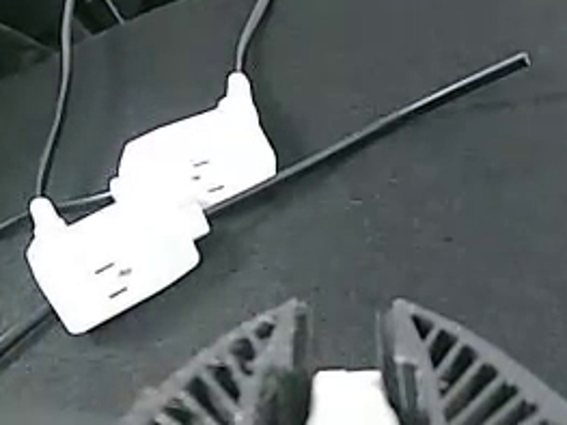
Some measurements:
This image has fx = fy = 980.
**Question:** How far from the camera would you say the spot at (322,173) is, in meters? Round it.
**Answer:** 0.35m

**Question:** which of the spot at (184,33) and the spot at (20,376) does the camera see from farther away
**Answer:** The spot at (184,33)

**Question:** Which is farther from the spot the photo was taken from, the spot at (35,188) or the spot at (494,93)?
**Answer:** The spot at (35,188)

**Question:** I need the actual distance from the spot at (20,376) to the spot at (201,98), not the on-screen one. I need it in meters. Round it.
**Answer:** 0.13m

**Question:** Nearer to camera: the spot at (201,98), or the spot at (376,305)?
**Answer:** The spot at (376,305)

